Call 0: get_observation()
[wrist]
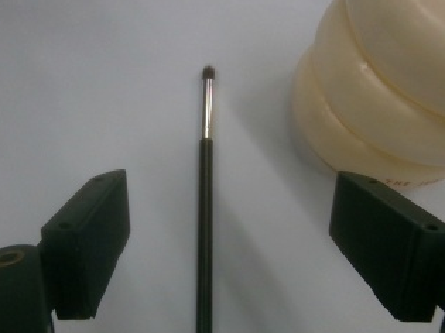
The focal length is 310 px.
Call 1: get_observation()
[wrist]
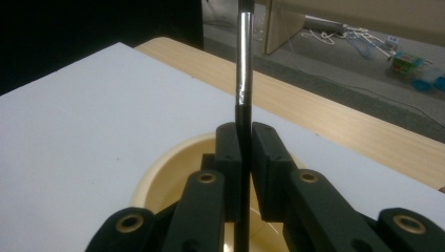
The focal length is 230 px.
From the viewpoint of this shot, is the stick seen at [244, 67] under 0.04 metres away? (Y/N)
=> N
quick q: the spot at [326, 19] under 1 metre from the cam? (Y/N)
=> N
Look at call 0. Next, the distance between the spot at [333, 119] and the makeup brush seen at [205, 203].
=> 0.076 metres
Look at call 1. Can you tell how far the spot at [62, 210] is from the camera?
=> 0.211 metres
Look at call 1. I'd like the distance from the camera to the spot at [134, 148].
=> 0.260 metres
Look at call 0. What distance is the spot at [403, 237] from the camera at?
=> 0.074 metres
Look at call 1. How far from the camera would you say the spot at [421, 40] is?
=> 1.141 metres
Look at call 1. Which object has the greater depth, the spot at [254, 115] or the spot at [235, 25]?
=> the spot at [235, 25]
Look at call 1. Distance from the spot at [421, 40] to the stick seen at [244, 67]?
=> 1.507 metres
